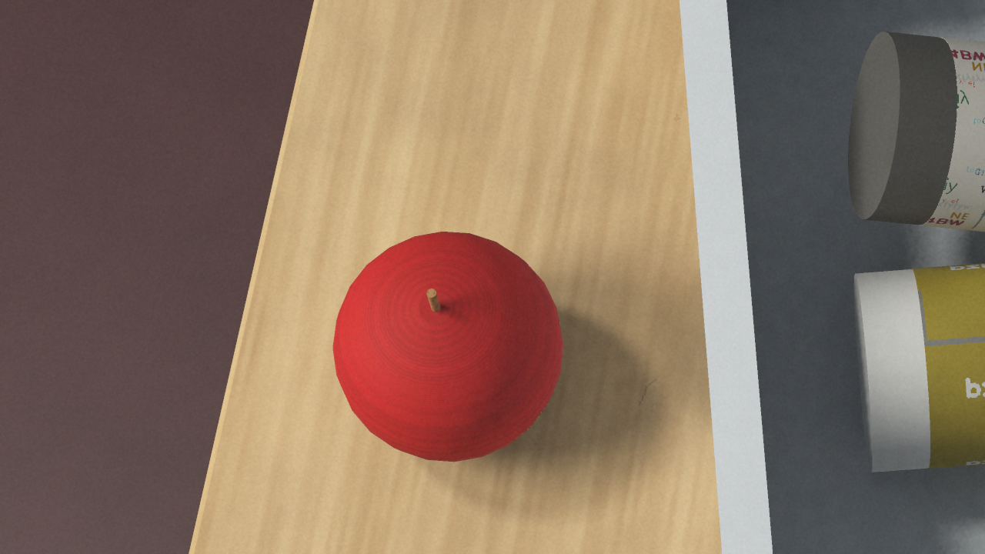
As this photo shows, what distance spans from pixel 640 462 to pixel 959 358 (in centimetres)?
10.1

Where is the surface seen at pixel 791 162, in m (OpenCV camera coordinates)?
(0.085, -0.032, 0.854)

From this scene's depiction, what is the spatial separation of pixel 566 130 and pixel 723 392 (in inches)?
5.50

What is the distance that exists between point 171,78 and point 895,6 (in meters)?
0.951

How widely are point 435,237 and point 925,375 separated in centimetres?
13.6

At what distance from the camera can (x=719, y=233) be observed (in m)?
0.770

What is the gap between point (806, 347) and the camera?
0.832m

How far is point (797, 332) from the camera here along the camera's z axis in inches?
32.85

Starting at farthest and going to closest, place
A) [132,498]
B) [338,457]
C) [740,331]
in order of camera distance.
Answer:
[132,498] → [338,457] → [740,331]

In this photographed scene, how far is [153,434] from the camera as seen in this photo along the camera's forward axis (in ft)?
5.530

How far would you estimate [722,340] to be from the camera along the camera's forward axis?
0.759 meters

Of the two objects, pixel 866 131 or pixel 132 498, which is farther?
pixel 132 498

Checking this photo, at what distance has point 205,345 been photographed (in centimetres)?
170.3

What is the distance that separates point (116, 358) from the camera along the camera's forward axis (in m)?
1.705

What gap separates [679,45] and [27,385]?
35.33 inches

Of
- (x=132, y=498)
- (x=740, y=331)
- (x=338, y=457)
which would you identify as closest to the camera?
(x=740, y=331)

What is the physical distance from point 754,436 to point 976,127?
0.320ft

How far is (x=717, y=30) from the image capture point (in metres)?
0.792

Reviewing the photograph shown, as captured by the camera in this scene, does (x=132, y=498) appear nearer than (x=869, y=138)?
No

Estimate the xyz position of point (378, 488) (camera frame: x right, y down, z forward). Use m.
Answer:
(-0.032, 0.058, 0.832)

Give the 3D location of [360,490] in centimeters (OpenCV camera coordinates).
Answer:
(-3.6, 5.9, 83.3)

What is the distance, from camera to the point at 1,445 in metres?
1.692
